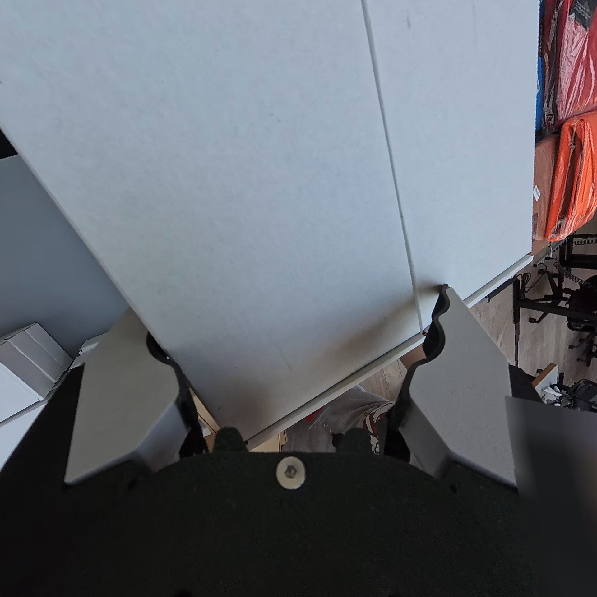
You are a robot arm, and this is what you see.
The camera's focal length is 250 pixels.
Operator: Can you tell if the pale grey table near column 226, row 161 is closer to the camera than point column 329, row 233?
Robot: yep
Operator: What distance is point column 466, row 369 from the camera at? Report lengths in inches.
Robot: The camera is 3.0 in from point column 466, row 369.
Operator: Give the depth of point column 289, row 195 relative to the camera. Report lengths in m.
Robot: Roughly 0.086 m from the viewpoint.
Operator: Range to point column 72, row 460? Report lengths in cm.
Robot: Depth: 5.6 cm.
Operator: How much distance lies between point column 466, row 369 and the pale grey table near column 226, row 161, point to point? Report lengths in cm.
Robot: About 9.7 cm.
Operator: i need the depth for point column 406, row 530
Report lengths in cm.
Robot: Close to 4.3 cm.
